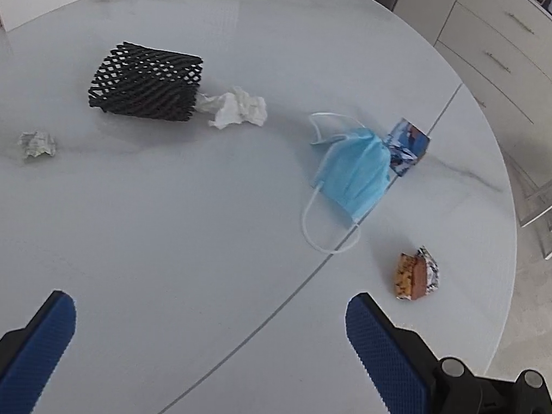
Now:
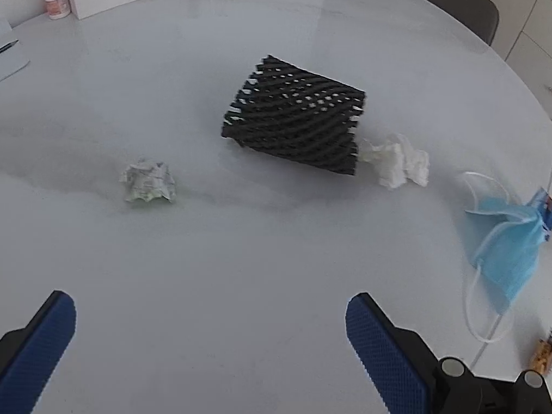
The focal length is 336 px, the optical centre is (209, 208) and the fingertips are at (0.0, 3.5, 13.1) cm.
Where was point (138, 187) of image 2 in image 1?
[29, 147]
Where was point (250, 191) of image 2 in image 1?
[108, 143]
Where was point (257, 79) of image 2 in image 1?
[110, 61]
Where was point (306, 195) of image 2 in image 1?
[153, 141]
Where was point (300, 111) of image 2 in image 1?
[141, 78]
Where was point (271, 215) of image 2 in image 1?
[121, 158]
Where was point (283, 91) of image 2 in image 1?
[129, 66]
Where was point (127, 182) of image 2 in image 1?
[22, 145]
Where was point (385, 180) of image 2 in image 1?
[212, 122]
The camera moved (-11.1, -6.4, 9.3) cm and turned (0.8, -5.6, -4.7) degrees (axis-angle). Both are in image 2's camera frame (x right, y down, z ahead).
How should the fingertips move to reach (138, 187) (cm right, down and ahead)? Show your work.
Match in image 1: (29, 147)
Lens distortion: too large to triangulate
Depth ≈ 28.0 cm
Right of the camera = (x − centre x) × depth ÷ focal length = (138 − 209) × 28.0 ÷ 336 = -5.9 cm
Down from the camera = (y − centre y) × depth ÷ focal length = (187 − 208) × 28.0 ÷ 336 = -1.8 cm
Offset = (right, down, depth) − fingertips = (-5.9, -1.8, 28.0) − (0.0, 3.5, 13.1) = (-5.9, -5.3, 14.9) cm
Between the fingers? no
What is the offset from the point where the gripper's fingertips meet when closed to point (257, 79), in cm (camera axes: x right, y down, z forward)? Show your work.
Match in image 1: (110, 61)
Lens distortion: too large to triangulate
Depth ≈ 28.5 cm
Right of the camera ≈ 4.3 cm
Down from the camera ≈ -11.6 cm
Offset = (right, down, depth) − fingertips = (4.3, -11.6, 28.5) − (0.0, 3.5, 13.1) = (4.3, -15.1, 15.4) cm
Between the fingers? no
